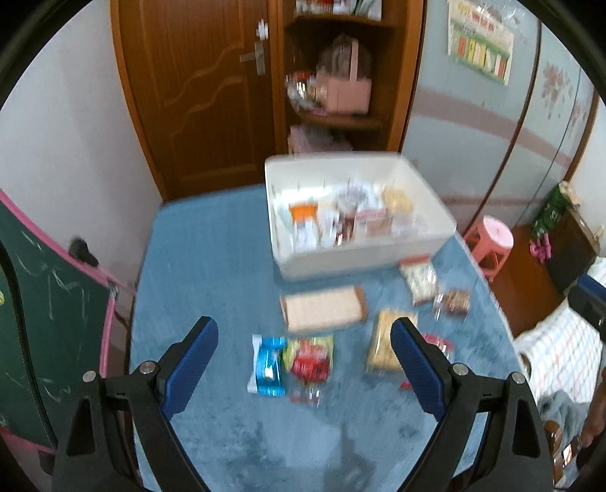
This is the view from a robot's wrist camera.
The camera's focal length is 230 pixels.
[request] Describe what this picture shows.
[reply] A gripper is held over a table with several packaged items and an open bin on it, in a room with a door, shelves and a cabinet.
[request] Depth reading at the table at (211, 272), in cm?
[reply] 38.6
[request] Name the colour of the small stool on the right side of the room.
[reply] The stool is pink.
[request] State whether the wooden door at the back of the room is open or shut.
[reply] The wooden door is shut.
